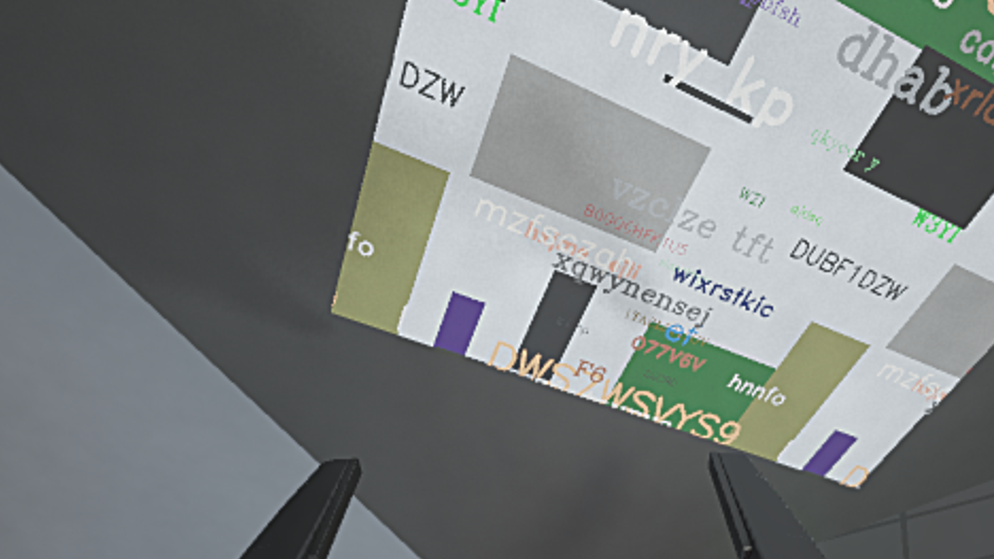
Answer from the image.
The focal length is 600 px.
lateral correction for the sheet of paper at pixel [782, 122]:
2.7 in to the right
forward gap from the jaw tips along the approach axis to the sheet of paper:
1.9 in
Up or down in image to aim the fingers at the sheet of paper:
up
